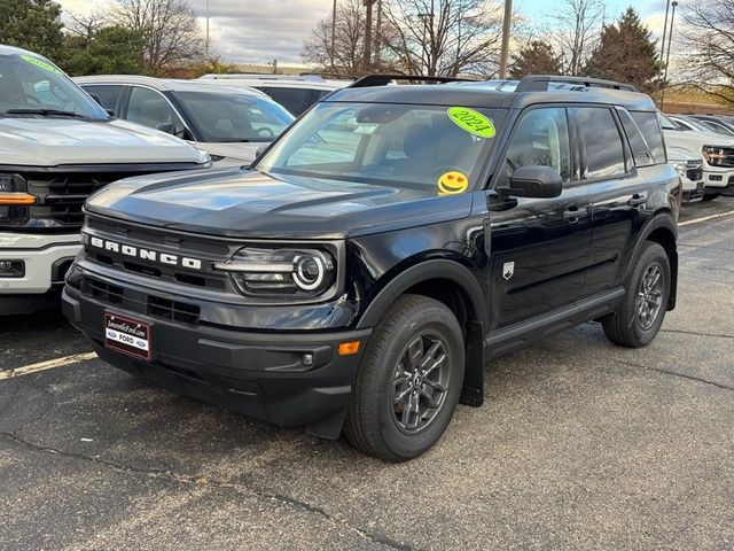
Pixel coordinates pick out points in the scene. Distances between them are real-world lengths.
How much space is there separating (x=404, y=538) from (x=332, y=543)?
291 mm

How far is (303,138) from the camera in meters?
4.77

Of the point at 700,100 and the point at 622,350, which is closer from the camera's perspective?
the point at 622,350

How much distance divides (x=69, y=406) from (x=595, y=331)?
13.3ft

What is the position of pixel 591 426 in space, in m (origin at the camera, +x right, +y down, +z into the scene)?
(1.26, 0.84, 4.19)

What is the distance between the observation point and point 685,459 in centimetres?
382

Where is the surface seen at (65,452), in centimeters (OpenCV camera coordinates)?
(-144, 85, 359)

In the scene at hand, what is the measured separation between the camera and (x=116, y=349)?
3.46 meters

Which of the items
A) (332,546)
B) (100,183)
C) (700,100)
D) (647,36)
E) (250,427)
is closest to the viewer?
(332,546)

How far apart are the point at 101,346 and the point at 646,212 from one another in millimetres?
3781

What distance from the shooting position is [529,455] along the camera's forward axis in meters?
3.80

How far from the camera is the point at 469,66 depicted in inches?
1273

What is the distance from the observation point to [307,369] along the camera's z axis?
3.09m

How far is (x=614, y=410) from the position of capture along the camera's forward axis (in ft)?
14.5

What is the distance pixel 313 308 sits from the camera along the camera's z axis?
10.2 feet

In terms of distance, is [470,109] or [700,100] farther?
[700,100]

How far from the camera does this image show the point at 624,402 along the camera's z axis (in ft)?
15.0

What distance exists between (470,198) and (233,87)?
598 cm

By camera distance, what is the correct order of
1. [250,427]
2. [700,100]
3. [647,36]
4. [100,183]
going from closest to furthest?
1. [250,427]
2. [100,183]
3. [647,36]
4. [700,100]

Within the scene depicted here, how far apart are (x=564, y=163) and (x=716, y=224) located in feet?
34.2

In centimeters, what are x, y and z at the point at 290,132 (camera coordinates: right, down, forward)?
(-50, -93, 489)

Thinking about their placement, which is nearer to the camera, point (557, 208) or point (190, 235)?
point (190, 235)

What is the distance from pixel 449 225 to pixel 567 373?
1926 mm
